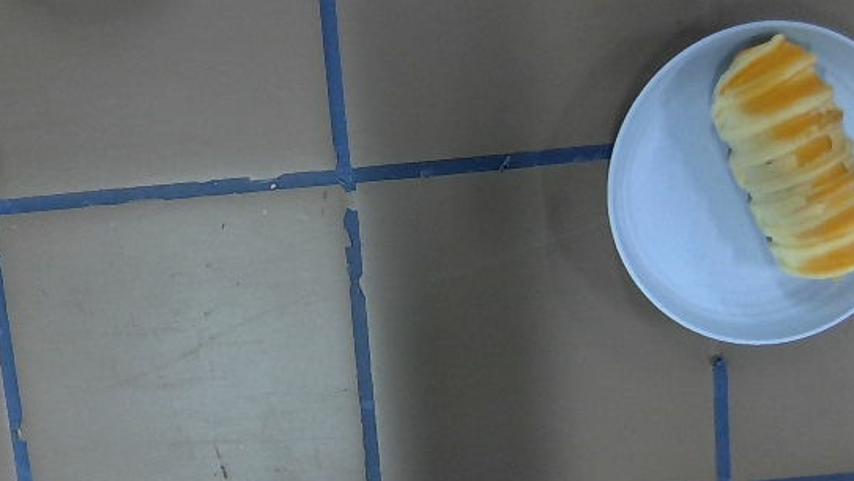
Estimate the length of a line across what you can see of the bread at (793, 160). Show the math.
True size ≈ 14.7 cm
Edge pixels: (752, 48), (837, 276)
Size in pixels = √((837 − 752)² + (276 − 48)²) = 243 px
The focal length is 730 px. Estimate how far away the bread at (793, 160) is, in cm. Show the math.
Depth = focal length × true size ÷ size in pixels = 730 × 14.7 ÷ 243 = 44.2 cm
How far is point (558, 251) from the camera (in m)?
0.484
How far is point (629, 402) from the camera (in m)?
0.497
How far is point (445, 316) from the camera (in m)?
0.490
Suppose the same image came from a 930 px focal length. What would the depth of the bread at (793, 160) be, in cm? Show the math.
Depth = focal length × true size ÷ size in pixels = 930 × 14.7 ÷ 243 = 56.3 cm
